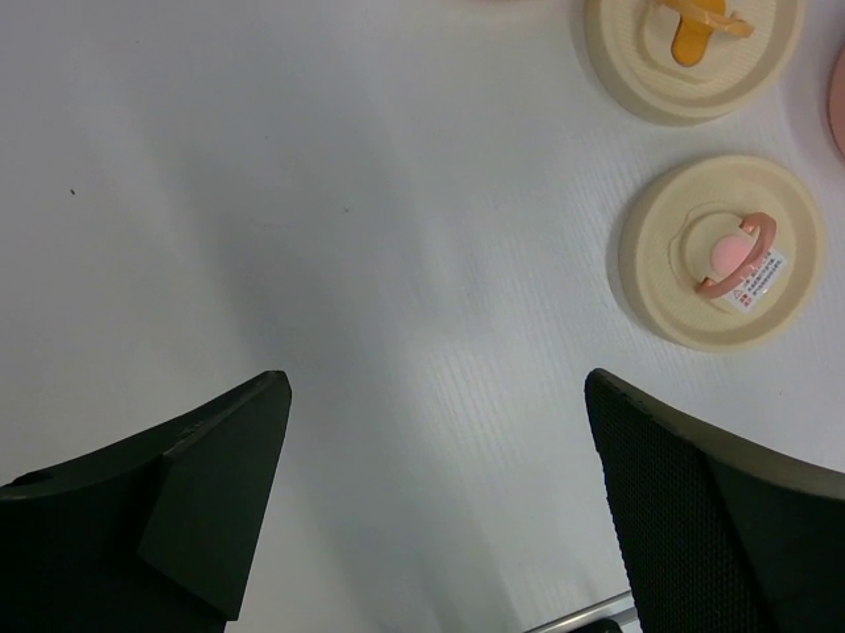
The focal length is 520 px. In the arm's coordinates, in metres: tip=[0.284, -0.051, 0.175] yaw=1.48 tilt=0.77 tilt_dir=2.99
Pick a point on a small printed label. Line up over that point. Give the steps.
Small printed label: pixel (746, 296)
Spot straight below the gripper: (420, 322)
Error right in the picture: about 0.190 m
Error up in the picture: about 0.016 m
Picture right, in the arm's axes = (cos(yaw), sin(yaw)) = (cos(1.48), sin(1.48)) = (0.091, 0.996)
Picture up, in the arm's axes = (-sin(yaw), cos(yaw)) = (-0.996, 0.091)
Move = error right * picture right + error up * picture up = 0.190 * (0.091, 0.996) + 0.016 * (-0.996, 0.091) = (0.001, 0.191) m
New position = tip + move = (0.284, -0.051) + (0.001, 0.191) = (0.285, 0.140) m
Distance to move = sqrt(0.001^2 + 0.191^2) = 0.191 m
Lined up to begin with (within 0.02 m)? 0.191 >= 0.02, so no
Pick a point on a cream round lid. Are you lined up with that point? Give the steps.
Cream round lid: pixel (722, 244)
Spot straight below the gripper: (420, 322)
Error right in the picture: about 0.174 m
Error up in the picture: about 0.046 m
Picture right, in the arm's axes = (cos(yaw), sin(yaw)) = (cos(1.48), sin(1.48)) = (0.091, 0.996)
Picture up, in the arm's axes = (-sin(yaw), cos(yaw)) = (-0.996, 0.091)
Move = error right * picture right + error up * picture up = 0.174 * (0.091, 0.996) + 0.046 * (-0.996, 0.091) = (-0.030, 0.177) m
New position = tip + move = (0.284, -0.051) + (-0.030, 0.177) = (0.254, 0.126) m
Distance to move = sqrt((-0.030)^2 + 0.177^2) = 0.180 m
Lined up (within 0.02 m)? 0.180 >= 0.02, so no
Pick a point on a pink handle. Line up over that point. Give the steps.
Pink handle: pixel (710, 289)
Spot straight below the gripper: (420, 322)
Error right in the picture: about 0.163 m
Error up in the picture: about 0.021 m
Picture right, in the arm's axes = (cos(yaw), sin(yaw)) = (cos(1.48), sin(1.48)) = (0.091, 0.996)
Picture up, in the arm's axes = (-sin(yaw), cos(yaw)) = (-0.996, 0.091)
Move = error right * picture right + error up * picture up = 0.163 * (0.091, 0.996) + 0.021 * (-0.996, 0.091) = (-0.006, 0.164) m
New position = tip + move = (0.284, -0.051) + (-0.006, 0.164) = (0.278, 0.113) m
Distance to move = sqrt((-0.006)^2 + 0.164^2) = 0.164 m
Lined up to begin with (within 0.02 m)? 0.164 >= 0.02, so no
